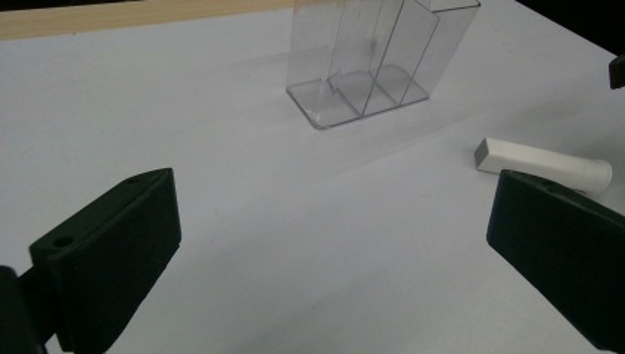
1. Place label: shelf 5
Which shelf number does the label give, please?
Shelf 5
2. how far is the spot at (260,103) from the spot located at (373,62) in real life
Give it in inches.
3.8
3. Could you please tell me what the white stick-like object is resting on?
It is resting on the pale, flat surface.
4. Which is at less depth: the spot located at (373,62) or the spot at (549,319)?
spot at (549,319)
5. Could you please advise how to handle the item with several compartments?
Grip it gently and keep it upright.
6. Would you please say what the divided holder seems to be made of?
It seems to be made of clear plastic.
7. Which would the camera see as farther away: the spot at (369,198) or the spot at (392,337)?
spot at (369,198)
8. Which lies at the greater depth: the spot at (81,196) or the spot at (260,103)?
spot at (260,103)
